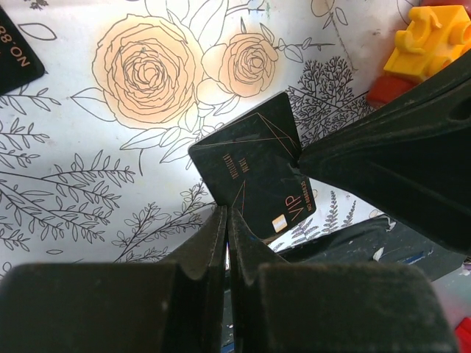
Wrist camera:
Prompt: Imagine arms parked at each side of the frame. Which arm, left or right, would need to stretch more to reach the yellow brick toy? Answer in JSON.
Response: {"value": "left"}

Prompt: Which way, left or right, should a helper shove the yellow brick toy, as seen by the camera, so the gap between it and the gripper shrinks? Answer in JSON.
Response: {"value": "left"}

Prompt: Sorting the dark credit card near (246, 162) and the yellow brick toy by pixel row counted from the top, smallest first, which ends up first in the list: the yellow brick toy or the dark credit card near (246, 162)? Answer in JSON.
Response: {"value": "the yellow brick toy"}

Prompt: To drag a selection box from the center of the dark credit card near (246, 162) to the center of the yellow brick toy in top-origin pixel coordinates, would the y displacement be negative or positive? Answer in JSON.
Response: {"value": "negative"}

